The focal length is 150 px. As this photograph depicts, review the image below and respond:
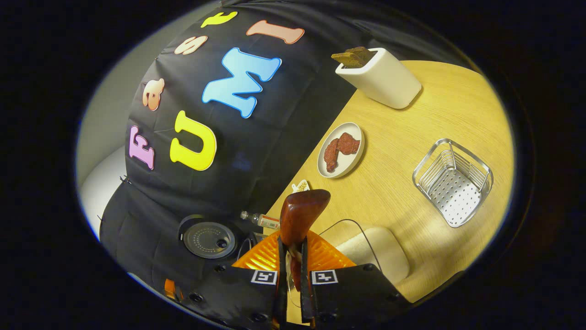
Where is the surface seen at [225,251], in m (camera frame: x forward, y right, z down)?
(0.441, -0.269, 0.376)

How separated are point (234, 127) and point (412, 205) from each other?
31.12 inches

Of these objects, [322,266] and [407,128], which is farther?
[407,128]

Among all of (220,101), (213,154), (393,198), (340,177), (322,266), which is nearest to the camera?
(322,266)

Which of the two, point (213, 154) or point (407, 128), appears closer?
point (407, 128)

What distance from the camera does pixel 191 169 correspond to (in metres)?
0.76

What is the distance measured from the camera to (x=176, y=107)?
1.907ft

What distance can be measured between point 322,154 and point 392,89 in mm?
382

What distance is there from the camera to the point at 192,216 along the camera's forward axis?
0.39m

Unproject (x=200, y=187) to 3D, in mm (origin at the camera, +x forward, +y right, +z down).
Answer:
(826, -618, 152)

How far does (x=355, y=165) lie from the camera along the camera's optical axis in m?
0.39

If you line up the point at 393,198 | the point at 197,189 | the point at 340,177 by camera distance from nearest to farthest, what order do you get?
the point at 393,198 → the point at 340,177 → the point at 197,189

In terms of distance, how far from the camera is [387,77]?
0.651 feet

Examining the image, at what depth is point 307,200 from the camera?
9.1cm

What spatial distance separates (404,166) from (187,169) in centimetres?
104.9

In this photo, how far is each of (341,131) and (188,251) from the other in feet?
2.53

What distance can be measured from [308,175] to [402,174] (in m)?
0.42

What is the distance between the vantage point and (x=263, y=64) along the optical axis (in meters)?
0.55

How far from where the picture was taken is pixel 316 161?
0.63m

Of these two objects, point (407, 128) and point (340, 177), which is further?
point (340, 177)

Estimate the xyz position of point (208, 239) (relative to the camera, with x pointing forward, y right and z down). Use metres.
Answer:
(0.424, -0.323, 0.307)

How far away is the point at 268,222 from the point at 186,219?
0.36 metres

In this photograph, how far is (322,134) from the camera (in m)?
0.76
